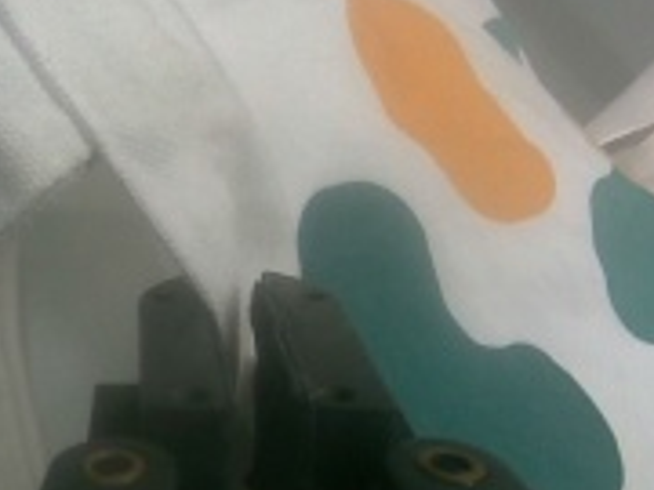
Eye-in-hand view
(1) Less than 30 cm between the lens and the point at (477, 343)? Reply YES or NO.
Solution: YES
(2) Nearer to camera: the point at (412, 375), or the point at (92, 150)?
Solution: the point at (92, 150)
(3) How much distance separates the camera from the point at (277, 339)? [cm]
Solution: 9.4 cm
